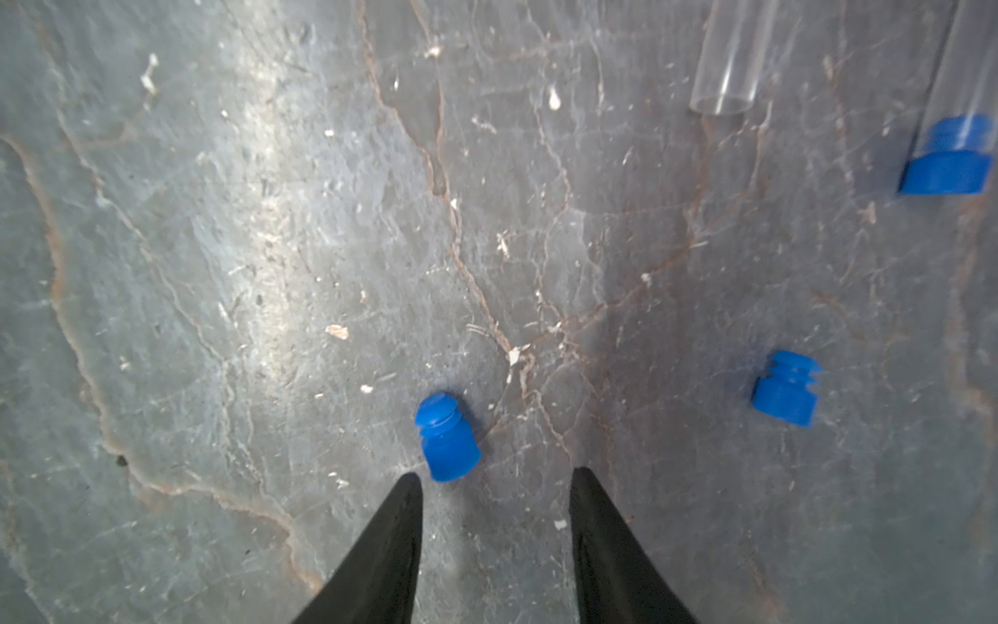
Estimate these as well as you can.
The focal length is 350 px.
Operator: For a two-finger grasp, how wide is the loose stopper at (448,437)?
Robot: Roughly 1.7 cm
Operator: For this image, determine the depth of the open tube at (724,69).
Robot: Roughly 10.0 cm
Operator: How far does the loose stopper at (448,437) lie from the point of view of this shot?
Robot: Roughly 10.8 cm
